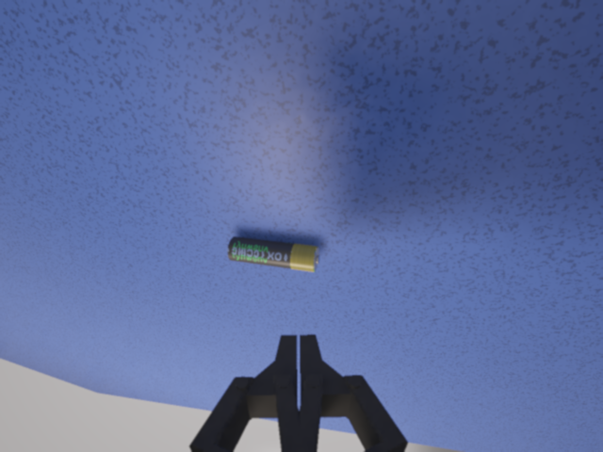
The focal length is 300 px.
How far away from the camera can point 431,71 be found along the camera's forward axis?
0.090 m

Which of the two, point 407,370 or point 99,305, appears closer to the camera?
point 407,370

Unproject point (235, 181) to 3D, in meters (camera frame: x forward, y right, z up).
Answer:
(0.144, -0.032, 0.021)

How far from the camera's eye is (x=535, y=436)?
343mm

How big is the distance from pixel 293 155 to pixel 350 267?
0.265 feet

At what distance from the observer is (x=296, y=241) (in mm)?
169

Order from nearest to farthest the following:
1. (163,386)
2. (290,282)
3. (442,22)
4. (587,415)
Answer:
(442,22) < (290,282) < (587,415) < (163,386)

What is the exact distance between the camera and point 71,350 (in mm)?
644

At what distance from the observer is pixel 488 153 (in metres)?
0.105

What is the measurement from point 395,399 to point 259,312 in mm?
226

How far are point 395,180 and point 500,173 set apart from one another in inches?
1.44

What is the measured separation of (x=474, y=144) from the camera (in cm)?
10.4

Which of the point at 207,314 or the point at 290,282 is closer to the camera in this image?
the point at 290,282

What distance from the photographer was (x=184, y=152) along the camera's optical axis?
13.7cm

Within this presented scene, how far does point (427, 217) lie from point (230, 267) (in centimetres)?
13.3

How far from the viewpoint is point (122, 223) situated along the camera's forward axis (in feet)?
0.648

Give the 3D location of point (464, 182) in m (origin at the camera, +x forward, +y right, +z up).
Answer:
(0.116, 0.062, 0.017)

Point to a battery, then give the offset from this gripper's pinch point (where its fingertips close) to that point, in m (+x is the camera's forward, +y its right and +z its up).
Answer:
(273, 253), offset (0.028, -0.014, 0.039)
